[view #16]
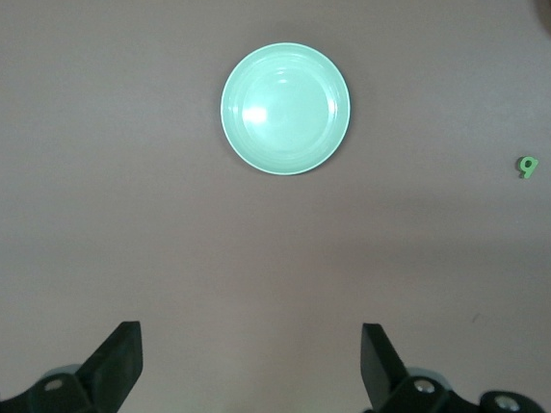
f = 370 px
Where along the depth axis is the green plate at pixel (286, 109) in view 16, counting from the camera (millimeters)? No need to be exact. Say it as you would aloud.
Five hundred ninety-six millimetres
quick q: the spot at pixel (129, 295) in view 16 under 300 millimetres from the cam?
No
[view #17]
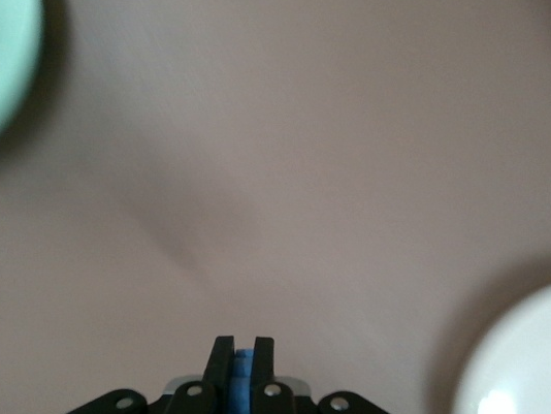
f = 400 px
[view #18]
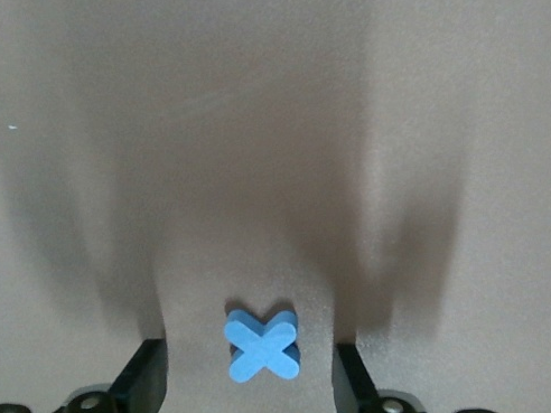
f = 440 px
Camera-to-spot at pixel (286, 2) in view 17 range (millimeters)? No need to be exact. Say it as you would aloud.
Two hundred sixty millimetres
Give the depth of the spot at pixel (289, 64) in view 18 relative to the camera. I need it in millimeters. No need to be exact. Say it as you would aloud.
One hundred twenty-four millimetres
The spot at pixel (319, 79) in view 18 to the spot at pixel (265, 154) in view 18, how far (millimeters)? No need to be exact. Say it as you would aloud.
Twenty-six millimetres
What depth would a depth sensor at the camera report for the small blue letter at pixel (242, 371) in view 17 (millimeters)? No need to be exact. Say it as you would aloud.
One hundred thirty-nine millimetres
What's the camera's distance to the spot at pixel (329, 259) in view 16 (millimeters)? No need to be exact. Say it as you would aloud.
Six hundred thirty-five millimetres
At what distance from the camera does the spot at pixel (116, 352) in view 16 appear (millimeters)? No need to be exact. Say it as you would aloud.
One hundred twenty-seven millimetres
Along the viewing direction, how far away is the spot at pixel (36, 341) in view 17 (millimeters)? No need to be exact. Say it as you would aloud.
Two hundred fifty-four millimetres
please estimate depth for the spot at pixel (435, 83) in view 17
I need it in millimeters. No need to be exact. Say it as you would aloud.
Two hundred sixty-seven millimetres
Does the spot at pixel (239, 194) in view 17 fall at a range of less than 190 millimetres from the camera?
No
